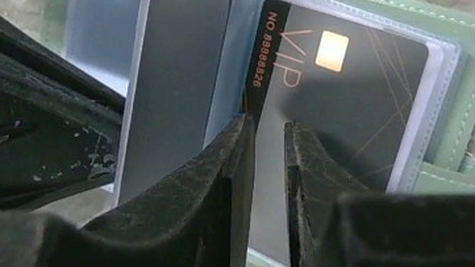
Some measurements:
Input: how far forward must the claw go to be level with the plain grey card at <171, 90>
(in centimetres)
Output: Close to 0.6 cm.
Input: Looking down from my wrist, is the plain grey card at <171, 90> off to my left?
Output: Yep
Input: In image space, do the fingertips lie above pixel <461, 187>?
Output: Yep.
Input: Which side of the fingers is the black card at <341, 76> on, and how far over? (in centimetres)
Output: Looks like 1.9 cm right.
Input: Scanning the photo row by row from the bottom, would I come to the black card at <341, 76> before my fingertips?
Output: Nope.
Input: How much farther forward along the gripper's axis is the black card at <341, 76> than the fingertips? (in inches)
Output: About 0.6 in, forward only.
